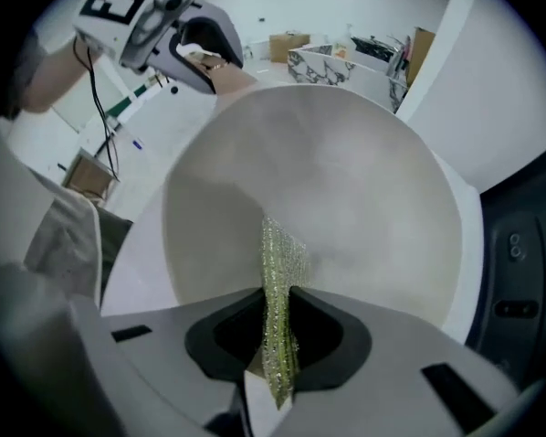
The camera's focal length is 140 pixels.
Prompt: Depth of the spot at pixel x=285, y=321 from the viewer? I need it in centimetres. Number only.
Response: 8.2

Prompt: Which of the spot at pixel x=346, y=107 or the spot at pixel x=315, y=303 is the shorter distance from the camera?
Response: spot at pixel x=315, y=303

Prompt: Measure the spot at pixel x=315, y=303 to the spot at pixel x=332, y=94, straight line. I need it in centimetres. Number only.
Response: 22.0

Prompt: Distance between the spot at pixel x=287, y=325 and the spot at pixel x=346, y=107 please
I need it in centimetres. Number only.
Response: 24.4

